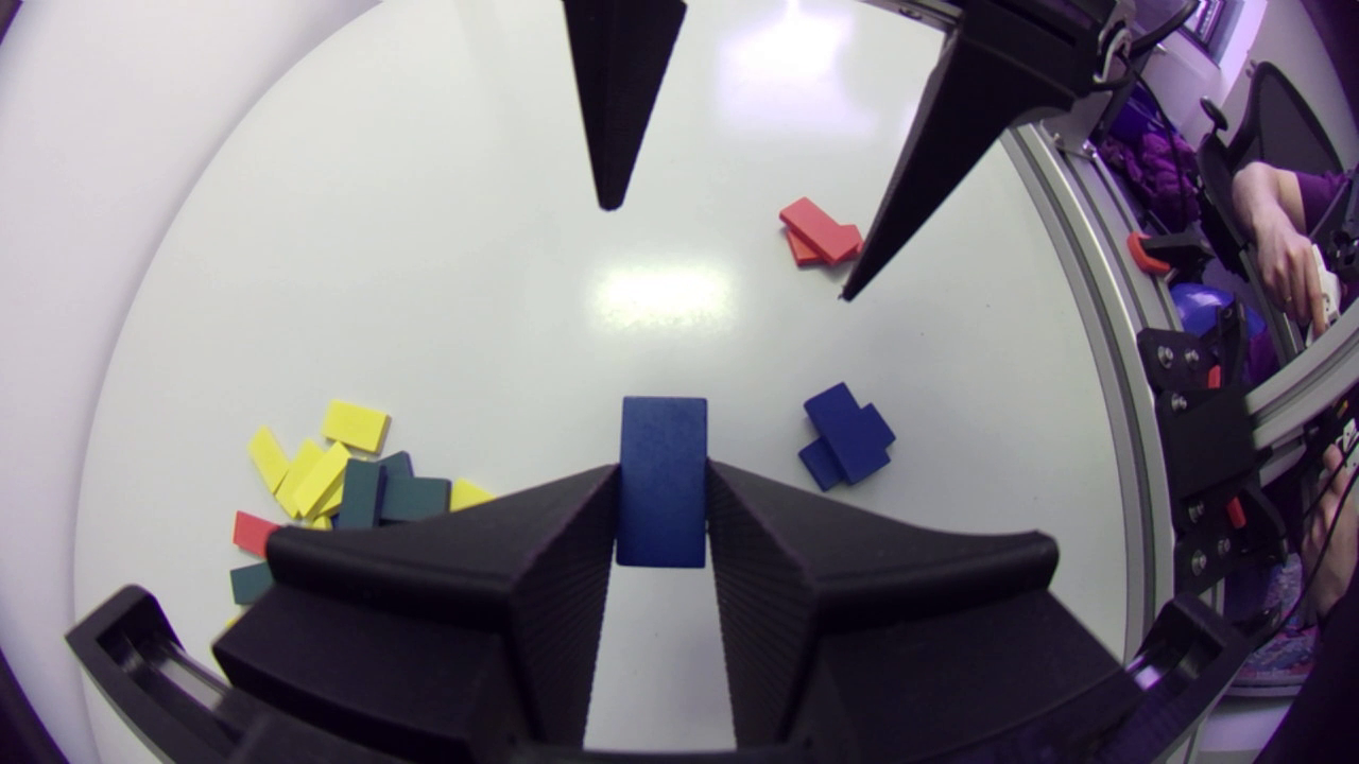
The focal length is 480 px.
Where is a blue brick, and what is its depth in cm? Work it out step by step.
Pixel: (663, 459)
Endpoints: (660, 567), (664, 398)
Apparent size = √((664 − 660)² + (567 − 398)²) = 169 px
True size ≈ 5.0 cm
Distance = focal length × true size ÷ apparent size = 480 × 5.0 ÷ 169 = 14.2 cm
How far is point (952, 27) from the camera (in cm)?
8.7
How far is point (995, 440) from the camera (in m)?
0.194
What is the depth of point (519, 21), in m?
0.414
